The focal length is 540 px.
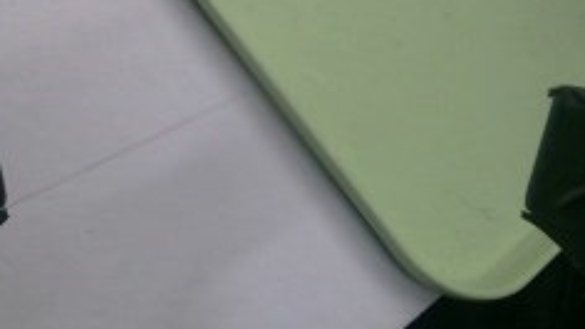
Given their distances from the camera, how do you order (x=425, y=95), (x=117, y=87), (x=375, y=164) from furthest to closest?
(x=425, y=95) → (x=375, y=164) → (x=117, y=87)

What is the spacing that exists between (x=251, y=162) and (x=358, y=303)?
0.064 metres

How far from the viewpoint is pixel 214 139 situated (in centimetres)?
20.6

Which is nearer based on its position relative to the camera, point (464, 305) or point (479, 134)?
point (464, 305)

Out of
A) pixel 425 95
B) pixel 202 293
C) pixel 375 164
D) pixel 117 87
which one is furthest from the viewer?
pixel 425 95

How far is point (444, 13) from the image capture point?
0.279 meters

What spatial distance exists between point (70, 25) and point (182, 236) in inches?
3.85

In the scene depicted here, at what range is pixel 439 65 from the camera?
261 mm

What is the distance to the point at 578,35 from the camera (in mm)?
305

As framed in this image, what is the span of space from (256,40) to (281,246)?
9.0 cm

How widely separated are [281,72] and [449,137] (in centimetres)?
7.9

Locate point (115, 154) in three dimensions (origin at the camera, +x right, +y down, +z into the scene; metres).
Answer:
(-0.064, -0.004, 0.189)

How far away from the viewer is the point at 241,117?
0.214m

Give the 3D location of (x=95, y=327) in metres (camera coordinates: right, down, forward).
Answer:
(-0.061, 0.051, 0.161)

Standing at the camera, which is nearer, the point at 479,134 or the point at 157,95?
the point at 157,95

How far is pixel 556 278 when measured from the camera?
0.236 m

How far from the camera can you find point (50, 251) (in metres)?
0.166

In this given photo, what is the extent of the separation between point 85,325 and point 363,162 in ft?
0.397

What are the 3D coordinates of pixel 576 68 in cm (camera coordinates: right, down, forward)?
(14.4, -5.0, 29.2)

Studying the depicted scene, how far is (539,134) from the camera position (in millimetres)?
261

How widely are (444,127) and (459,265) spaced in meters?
0.062

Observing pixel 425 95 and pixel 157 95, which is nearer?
pixel 157 95

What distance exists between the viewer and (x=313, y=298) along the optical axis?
19.1cm
